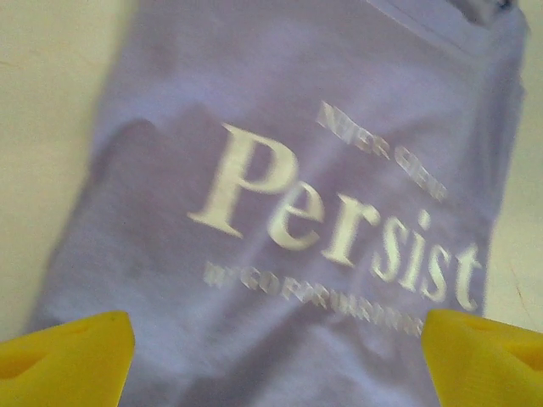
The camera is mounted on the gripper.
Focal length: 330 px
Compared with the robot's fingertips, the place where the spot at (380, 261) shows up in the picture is higher.
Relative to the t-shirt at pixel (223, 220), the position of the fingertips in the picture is lower.
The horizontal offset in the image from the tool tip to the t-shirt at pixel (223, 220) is 0.025m to the left.
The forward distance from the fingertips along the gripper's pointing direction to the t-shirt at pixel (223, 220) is 0.067m.
